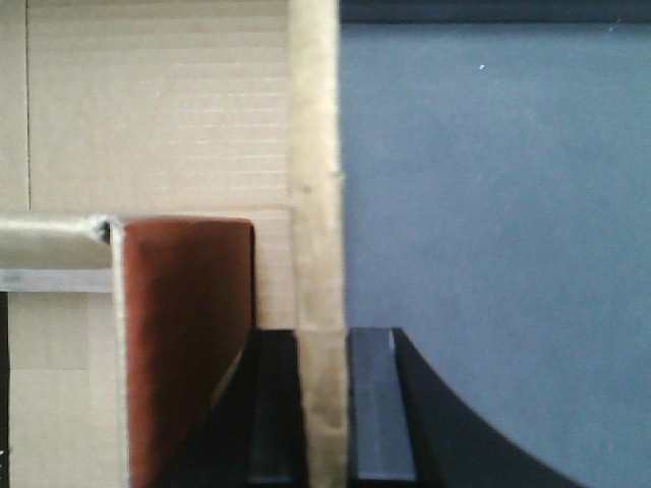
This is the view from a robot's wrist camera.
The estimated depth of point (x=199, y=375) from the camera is 0.143 m.
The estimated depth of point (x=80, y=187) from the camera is 0.293 m.
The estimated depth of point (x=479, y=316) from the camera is 0.510 m.
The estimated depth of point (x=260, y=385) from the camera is 0.090 m.
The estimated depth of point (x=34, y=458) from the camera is 0.252 m.
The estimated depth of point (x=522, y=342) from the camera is 0.496 m.
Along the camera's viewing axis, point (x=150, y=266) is 0.115 m out.
